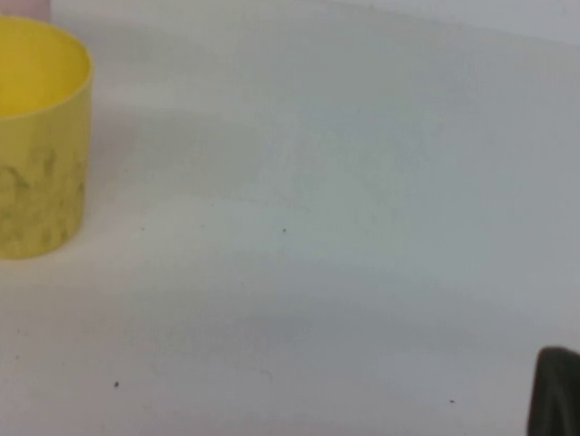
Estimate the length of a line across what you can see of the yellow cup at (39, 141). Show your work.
Real span ≈ 10.2 cm
Opposite edges: (39, 21), (39, 254)
Span in pixels = 254 - 21 = 233 px
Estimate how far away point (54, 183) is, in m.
0.266
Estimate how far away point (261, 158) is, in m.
0.381
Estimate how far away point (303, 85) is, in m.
0.451
